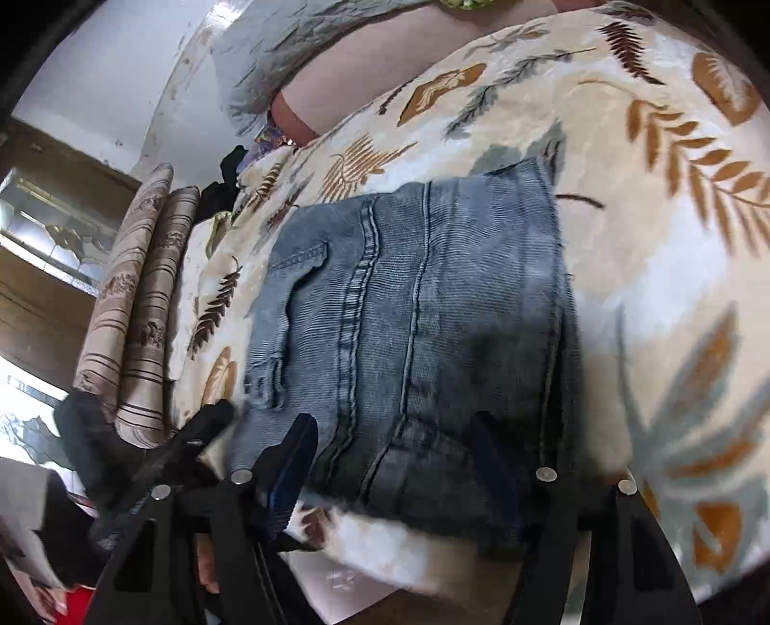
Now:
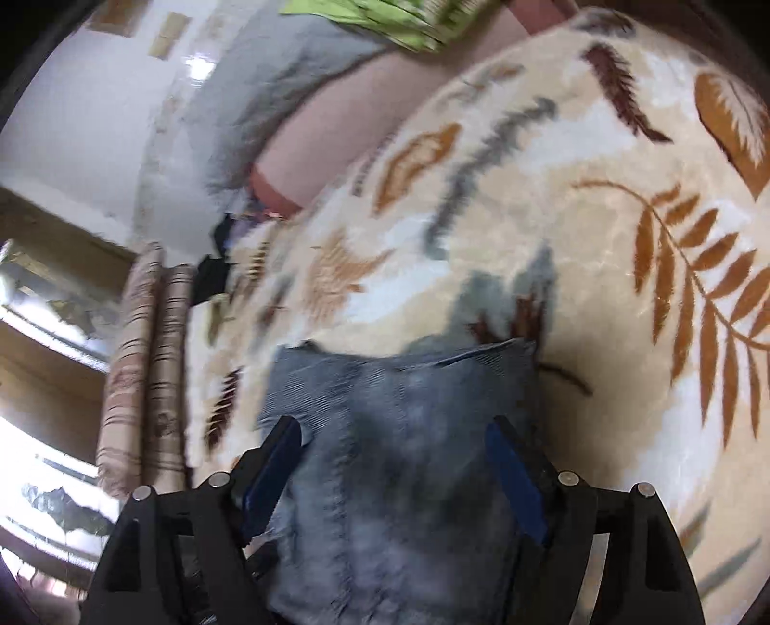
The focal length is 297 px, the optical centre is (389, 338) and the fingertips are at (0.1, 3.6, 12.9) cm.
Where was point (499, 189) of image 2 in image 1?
[518, 95]
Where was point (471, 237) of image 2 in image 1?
[492, 125]
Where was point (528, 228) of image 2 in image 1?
[542, 116]
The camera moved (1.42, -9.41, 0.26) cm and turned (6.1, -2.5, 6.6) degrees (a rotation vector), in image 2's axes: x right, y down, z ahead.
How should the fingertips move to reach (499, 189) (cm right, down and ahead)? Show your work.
In image 1: (518, 95)
Lens distortion: too large to triangulate
Depth ≈ 19.3 cm
Right of the camera ≈ 8.3 cm
Down from the camera ≈ -11.3 cm
From the fingertips = (right, down, depth) − fingertips = (8.3, -11.3, 19.3) − (0.1, 3.6, 12.9) = (8.2, -14.9, 6.4) cm
If I closed now, would that point be between the fingertips? no
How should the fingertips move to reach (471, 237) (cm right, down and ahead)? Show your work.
In image 1: (492, 125)
Lens distortion: too large to triangulate
Depth ≈ 20.5 cm
Right of the camera ≈ 6.0 cm
Down from the camera ≈ -7.4 cm
From the fingertips = (right, down, depth) − fingertips = (6.0, -7.4, 20.5) − (0.1, 3.6, 12.9) = (5.9, -11.0, 7.6) cm
If I closed now, would that point be between the fingertips? no
